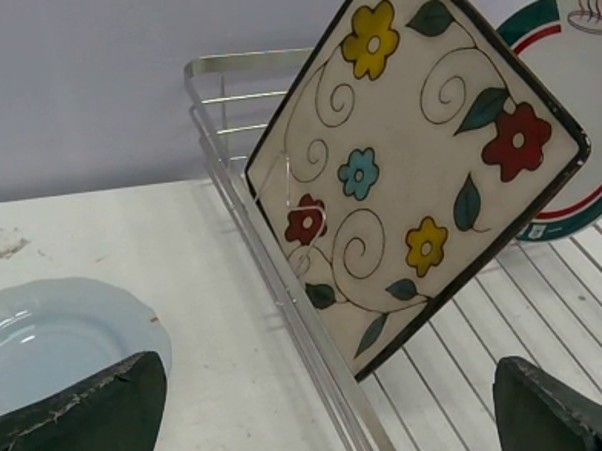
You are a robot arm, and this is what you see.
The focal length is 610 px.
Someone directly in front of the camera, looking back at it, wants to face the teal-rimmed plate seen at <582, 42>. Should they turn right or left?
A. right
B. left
B
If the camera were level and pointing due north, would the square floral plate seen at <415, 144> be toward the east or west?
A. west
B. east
B
